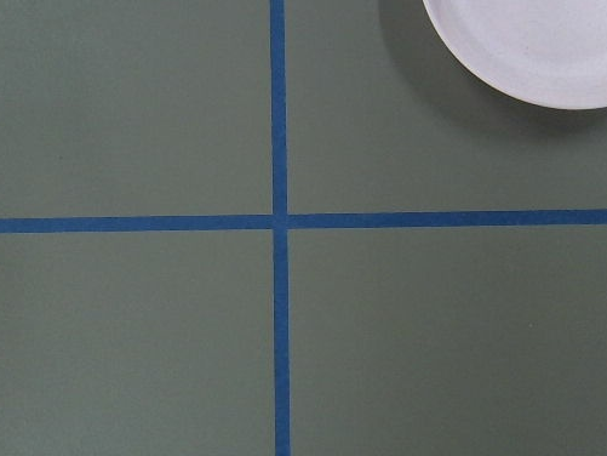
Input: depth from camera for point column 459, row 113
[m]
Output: 0.378 m.
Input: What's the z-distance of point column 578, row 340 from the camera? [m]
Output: 0.376 m.
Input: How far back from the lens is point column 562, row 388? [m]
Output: 0.376 m.
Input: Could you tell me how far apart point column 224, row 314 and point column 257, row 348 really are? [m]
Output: 0.032 m.
